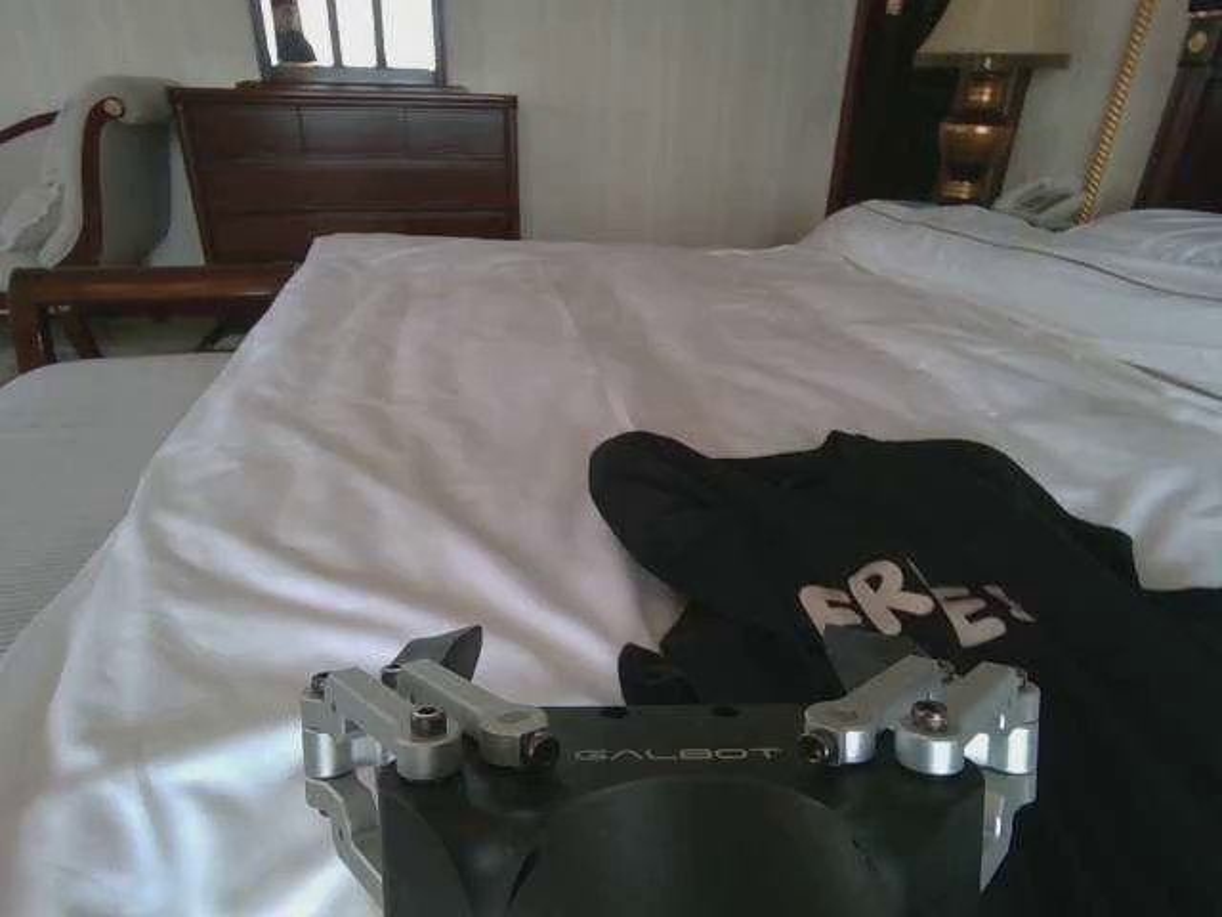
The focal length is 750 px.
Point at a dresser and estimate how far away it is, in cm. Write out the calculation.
Pixel: (294, 163)
Edges: (190, 176), (516, 158)
Size in the image = √((516 - 190)² + (176 - 158)²) = 326 px
Actual size ≈ 112.9 cm
Distance = focal length · actual size / size in the image = 750 · 112.9 / 326 = 259.7 cm
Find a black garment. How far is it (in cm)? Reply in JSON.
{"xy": [930, 543], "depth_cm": 52.6}
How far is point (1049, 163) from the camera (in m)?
2.337
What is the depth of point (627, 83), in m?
3.208
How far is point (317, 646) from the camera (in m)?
0.409
